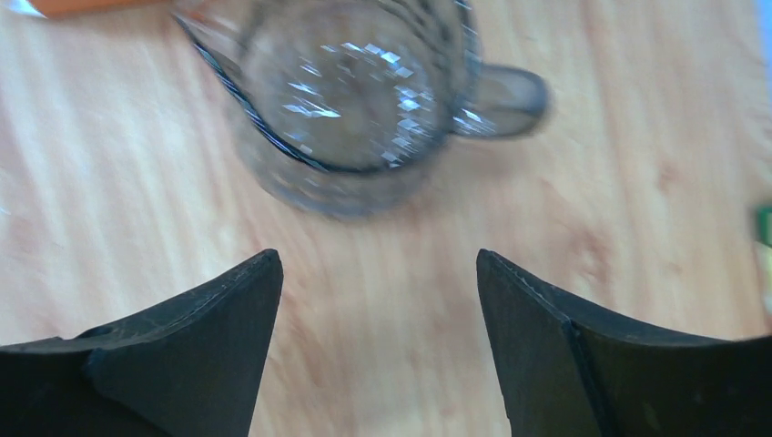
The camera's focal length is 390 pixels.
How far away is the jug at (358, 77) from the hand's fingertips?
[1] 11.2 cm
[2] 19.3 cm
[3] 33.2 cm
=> 1
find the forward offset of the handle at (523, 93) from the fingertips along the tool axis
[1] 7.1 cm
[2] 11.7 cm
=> 2
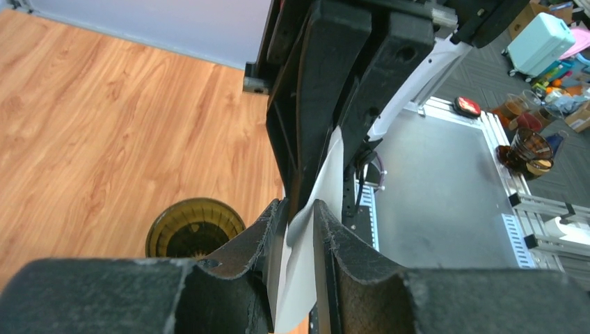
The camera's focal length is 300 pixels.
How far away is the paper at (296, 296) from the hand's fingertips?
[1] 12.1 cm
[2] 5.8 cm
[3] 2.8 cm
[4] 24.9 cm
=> 2
